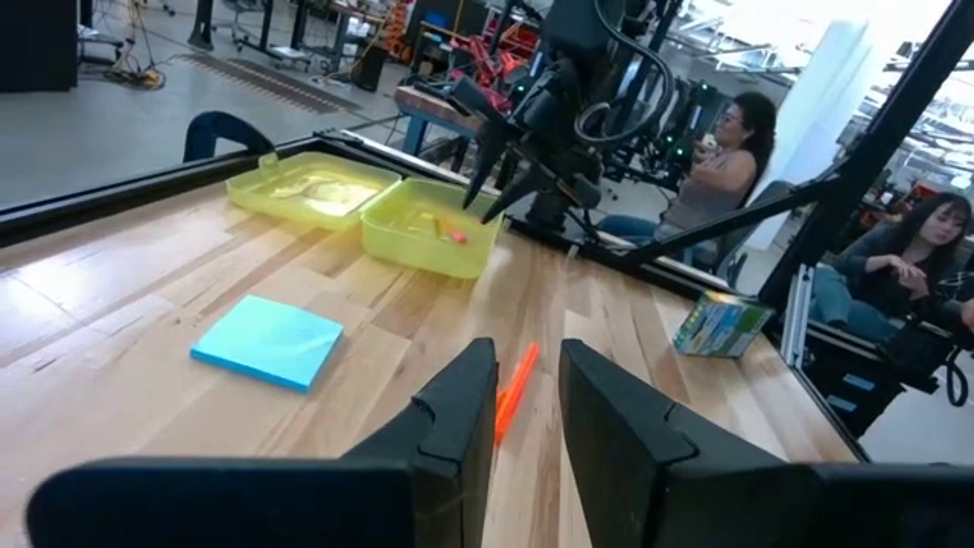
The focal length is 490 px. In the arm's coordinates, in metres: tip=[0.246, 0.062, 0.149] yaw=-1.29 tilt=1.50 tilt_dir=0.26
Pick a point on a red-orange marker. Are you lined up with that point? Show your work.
Red-orange marker: pixel (509, 396)
Spot straight below the gripper: below the picture
Error right in the picture ≈ 0.061 m
Error up in the picture ≈ 0.216 m
Picture right, in the arm's axes = (cos(yaw), sin(yaw)) = (cos(-1.29), sin(-1.29)) = (0.277, -0.961)
Picture up, in the arm's axes = (-sin(yaw), cos(yaw)) = (0.961, 0.277)
Move = error right × picture right + error up × picture up = 0.061 × (0.277, -0.961) + 0.216 × (0.961, 0.277) = (0.224, 0.001) m
Target = tip + move = (0.246, 0.062) + (0.224, 0.001) = (0.470, 0.063) m
Length of the move = √(0.224² + 0.001²) = 0.224 m
Lined up (within 0.02 m)? 0.224 ≥ 0.02, so no
